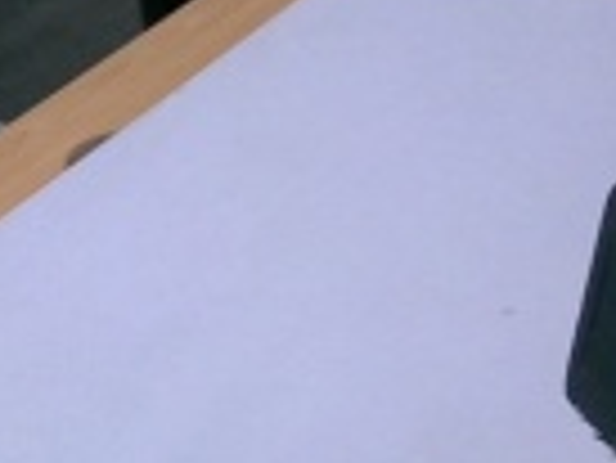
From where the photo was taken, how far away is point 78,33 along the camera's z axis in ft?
6.806

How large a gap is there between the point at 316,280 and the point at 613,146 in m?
0.148

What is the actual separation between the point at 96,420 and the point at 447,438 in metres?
0.122

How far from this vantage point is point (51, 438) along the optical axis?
1.128 feet

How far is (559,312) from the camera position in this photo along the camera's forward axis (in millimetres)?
379

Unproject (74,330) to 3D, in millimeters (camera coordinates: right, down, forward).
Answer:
(-96, 41, 391)

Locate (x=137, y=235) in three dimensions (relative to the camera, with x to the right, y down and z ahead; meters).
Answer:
(-0.078, 0.002, 0.438)

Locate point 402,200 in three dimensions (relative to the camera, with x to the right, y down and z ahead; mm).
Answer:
(38, -13, 443)

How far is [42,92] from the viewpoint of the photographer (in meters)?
1.876

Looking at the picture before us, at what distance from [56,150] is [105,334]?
7.19 inches

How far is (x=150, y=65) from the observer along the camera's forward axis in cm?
60.4

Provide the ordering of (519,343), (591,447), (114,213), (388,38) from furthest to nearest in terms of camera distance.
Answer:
(388,38) → (114,213) → (519,343) → (591,447)

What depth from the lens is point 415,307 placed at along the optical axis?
1.266 ft

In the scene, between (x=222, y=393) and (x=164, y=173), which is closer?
(x=222, y=393)

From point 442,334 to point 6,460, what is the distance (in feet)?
0.540

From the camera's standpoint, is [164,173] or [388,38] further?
[388,38]

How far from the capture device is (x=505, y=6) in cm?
57.6

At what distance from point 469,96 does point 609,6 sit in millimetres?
109

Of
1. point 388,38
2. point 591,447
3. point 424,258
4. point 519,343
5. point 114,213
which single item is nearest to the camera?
point 591,447

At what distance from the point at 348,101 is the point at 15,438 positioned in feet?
0.831

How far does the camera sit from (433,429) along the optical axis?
0.338m

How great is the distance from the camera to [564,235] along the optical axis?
41.3cm
